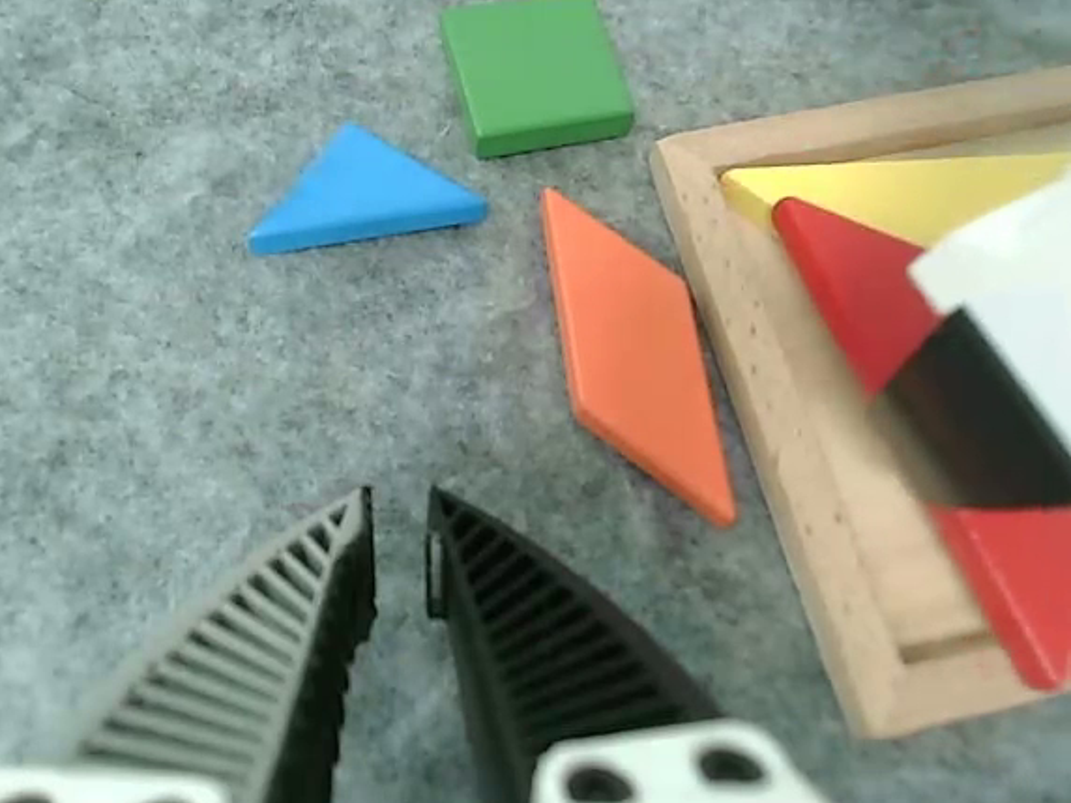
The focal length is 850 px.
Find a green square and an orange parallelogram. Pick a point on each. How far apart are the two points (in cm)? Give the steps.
Green square: pixel (534, 70), depth ≈ 17.5 cm
Orange parallelogram: pixel (631, 350), depth ≈ 15.4 cm
Difference in the image plane ≈ 6.0 cm
Depth difference = 17.5 - 15.4 = 2.1 cm
Straight-line distance = √(difference in the image plane² + depth difference²) = √(6.0² + 2.1²) = 6.4 cm
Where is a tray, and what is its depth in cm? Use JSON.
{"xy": [753, 362], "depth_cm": 15.4}
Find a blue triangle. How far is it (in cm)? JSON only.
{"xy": [362, 193], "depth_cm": 16.4}
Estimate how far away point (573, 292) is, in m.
0.158
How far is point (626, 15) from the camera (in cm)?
18.6
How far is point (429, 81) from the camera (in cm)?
17.8
